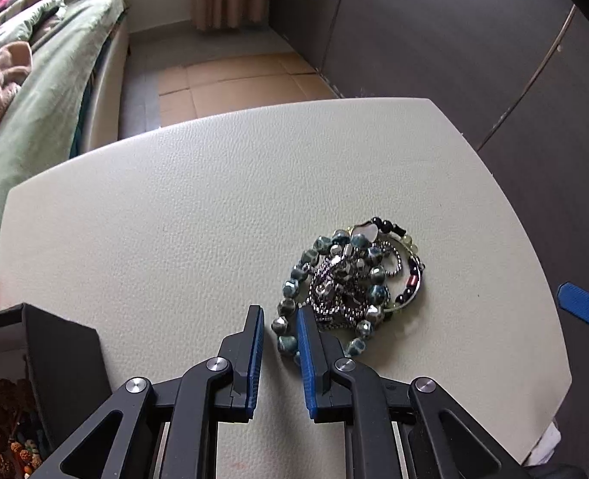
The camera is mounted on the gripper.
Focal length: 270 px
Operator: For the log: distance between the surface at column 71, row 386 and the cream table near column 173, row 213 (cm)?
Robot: Approximately 10.7 centimeters.
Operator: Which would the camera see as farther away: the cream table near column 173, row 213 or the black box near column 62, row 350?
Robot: The cream table.
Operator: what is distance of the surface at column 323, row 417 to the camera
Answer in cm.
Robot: Approximately 6.4 centimeters.
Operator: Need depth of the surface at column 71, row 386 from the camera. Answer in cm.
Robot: Approximately 6.1 centimeters.
